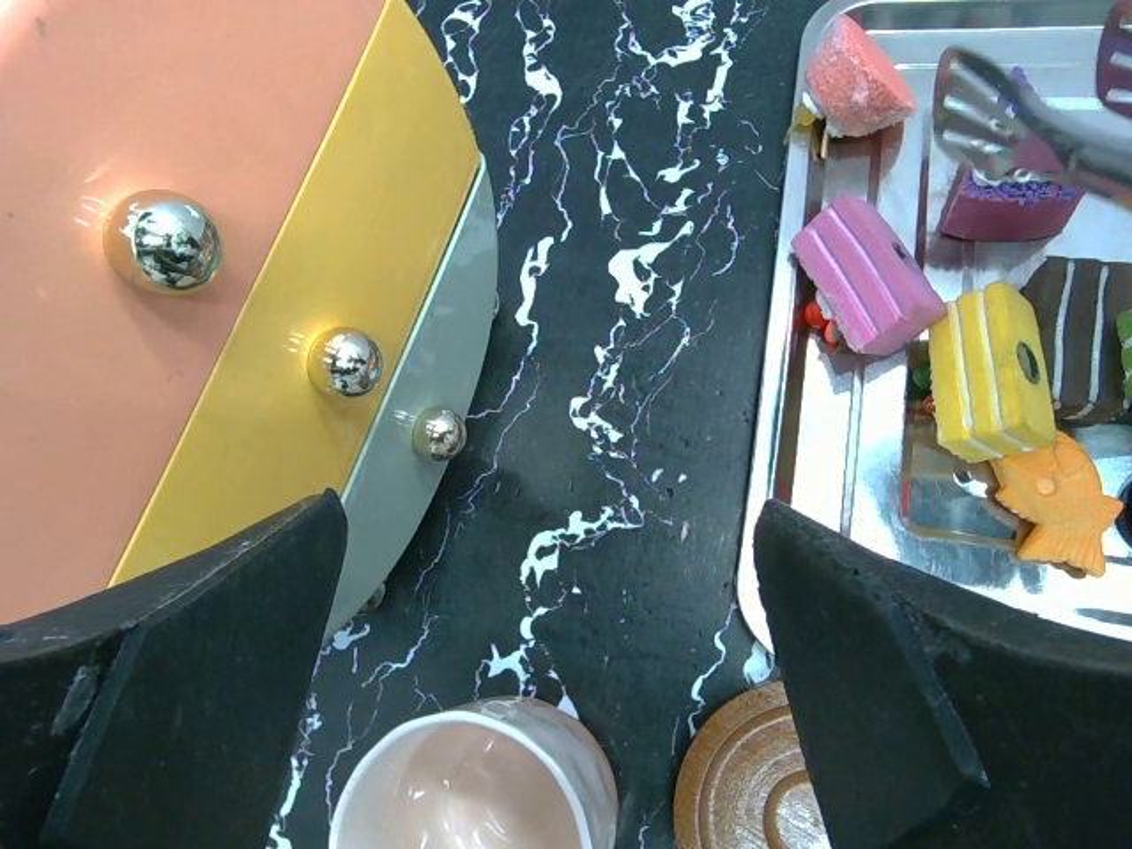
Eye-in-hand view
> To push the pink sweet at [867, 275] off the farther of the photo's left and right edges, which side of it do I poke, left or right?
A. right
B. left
A
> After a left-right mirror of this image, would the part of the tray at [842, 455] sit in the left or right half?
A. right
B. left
B
